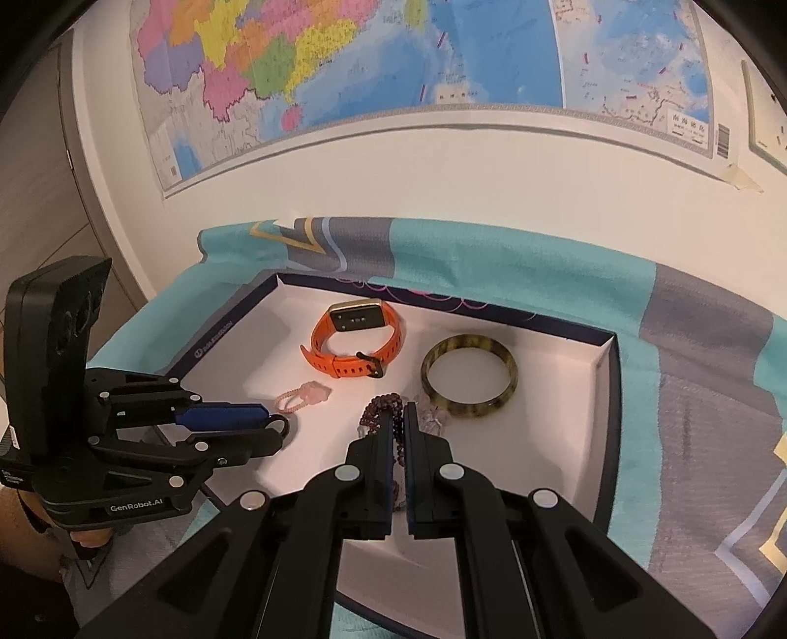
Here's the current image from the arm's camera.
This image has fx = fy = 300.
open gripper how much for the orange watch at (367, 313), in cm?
6.8 cm
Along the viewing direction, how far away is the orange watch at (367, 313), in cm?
22.7 cm
